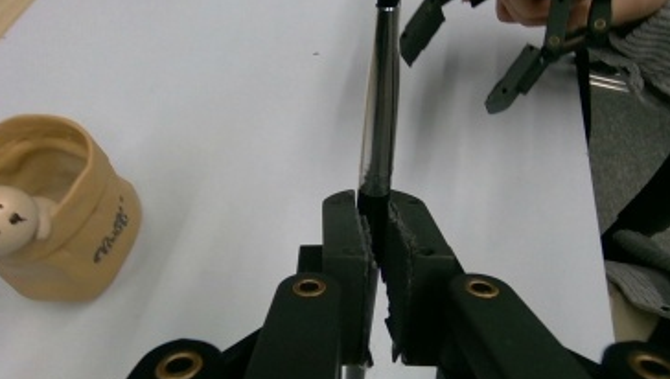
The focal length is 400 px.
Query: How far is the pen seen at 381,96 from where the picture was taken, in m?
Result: 0.094 m.
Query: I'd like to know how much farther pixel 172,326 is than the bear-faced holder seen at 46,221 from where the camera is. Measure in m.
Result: 0.056 m.
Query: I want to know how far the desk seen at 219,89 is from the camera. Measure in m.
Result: 0.330 m.
